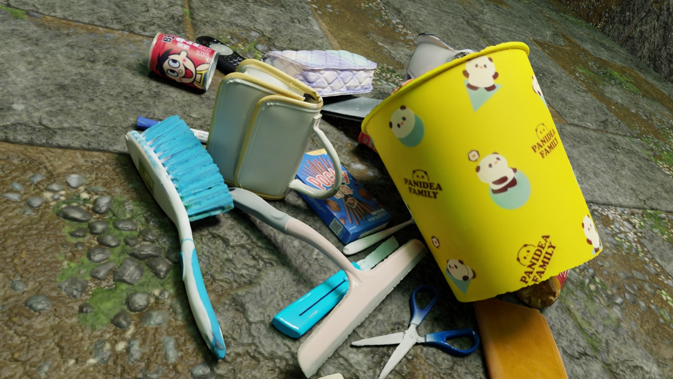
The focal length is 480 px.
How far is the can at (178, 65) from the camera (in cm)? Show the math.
Edge pixels: (149, 49), (214, 72)
Actual span across the line of sight ≈ 10.9 cm
Span in pixels = √((214 - 149)² + (72 - 49)²) = 69 px
Depth = focal length · actual span / span in pixels = 480 · 10.9 / 69 = 75.8 cm
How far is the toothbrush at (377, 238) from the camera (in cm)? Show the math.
Edge pixels: (343, 252), (414, 220)
Actual span across the line of sight ≈ 11.0 cm
Span in pixels = √((414 - 343)² + (252 - 220)²) = 78 px
Depth = focal length · actual span / span in pixels = 480 · 11.0 / 78 = 67.7 cm
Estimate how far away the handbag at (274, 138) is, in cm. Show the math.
Edge pixels: (265, 62), (265, 199)
Actual span across the line of sight ≈ 17.0 cm
Span in pixels = 199 - 62 = 137 px
Depth = focal length · actual span / span in pixels = 480 · 17.0 / 137 = 59.6 cm
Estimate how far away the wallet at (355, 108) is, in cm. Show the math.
Edge pixels: (323, 98), (375, 106)
Actual span across the line of sight ≈ 9.5 cm
Span in pixels = √((375 - 323)² + (106 - 98)²) = 53 px
Depth = focal length · actual span / span in pixels = 480 · 9.5 / 53 = 86.0 cm
